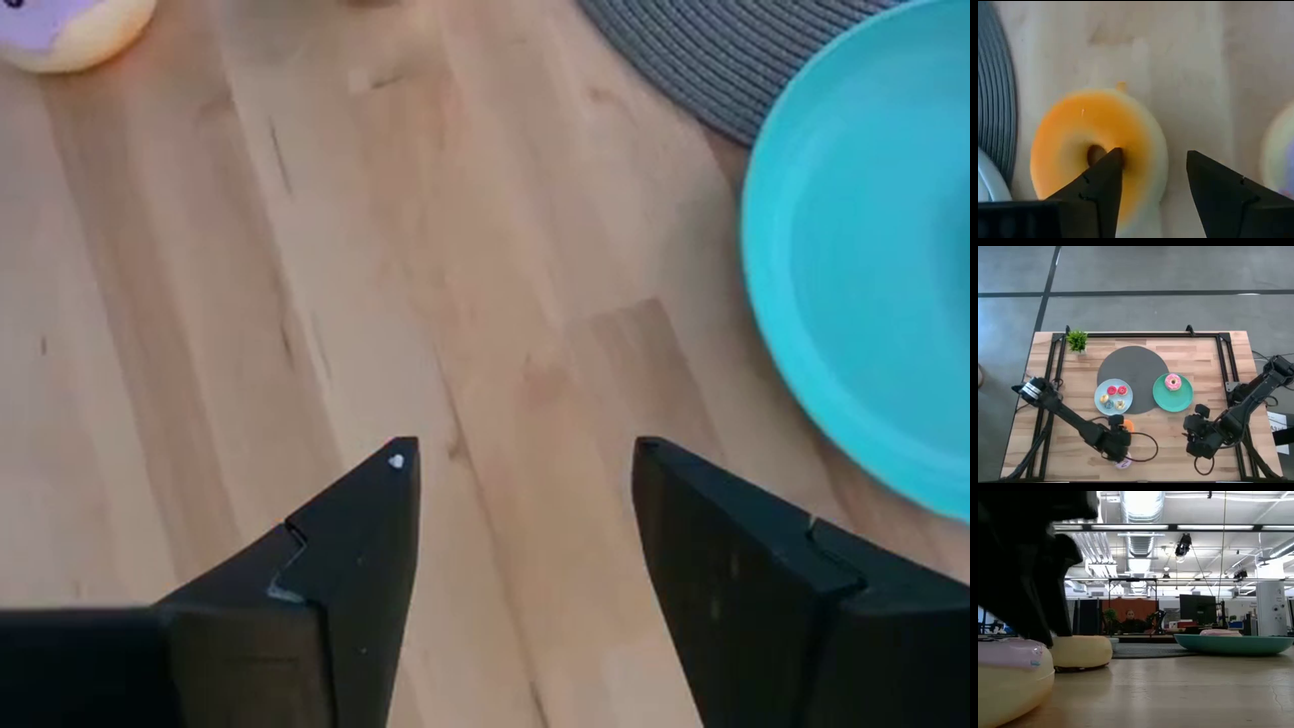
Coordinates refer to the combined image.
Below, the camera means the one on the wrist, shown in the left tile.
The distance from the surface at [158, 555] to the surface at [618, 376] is 18.2 centimetres.
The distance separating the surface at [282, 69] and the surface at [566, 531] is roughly 22.0 centimetres.
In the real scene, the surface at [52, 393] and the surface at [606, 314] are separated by 21.6 centimetres, point to point.
